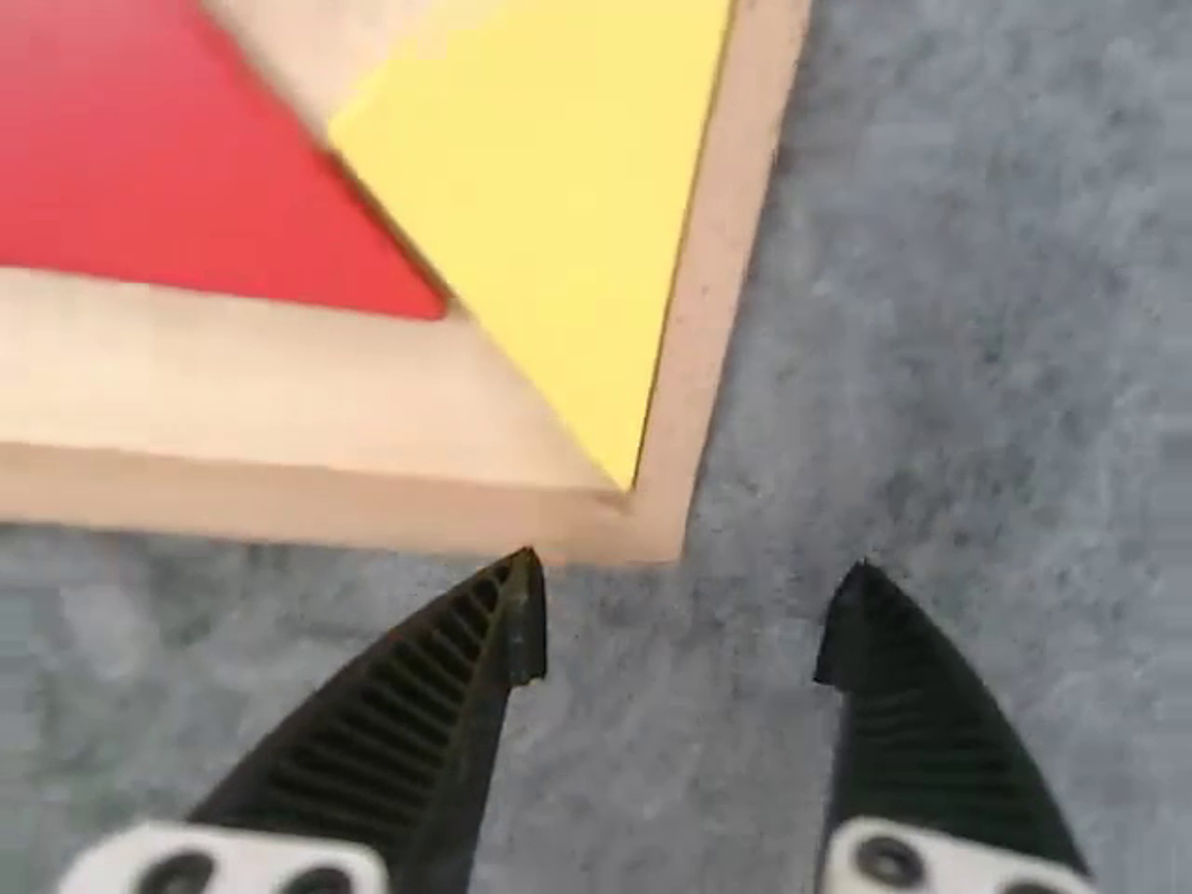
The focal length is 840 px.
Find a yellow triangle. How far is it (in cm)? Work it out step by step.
Position in the image: (561, 187)
Opposite edges: (358, 178), (681, 245)
Size in pixels = √((681 − 358)² + (245 − 178)²) = 330 px
Physical size ≈ 4.8 cm
Depth = focal length × physical size / size in pixels = 840 × 4.8 / 330 = 12.2 cm
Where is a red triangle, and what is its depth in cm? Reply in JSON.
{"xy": [170, 168], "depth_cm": 11.4}
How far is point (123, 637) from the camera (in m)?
0.150
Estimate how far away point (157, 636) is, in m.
0.151
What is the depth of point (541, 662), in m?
0.119
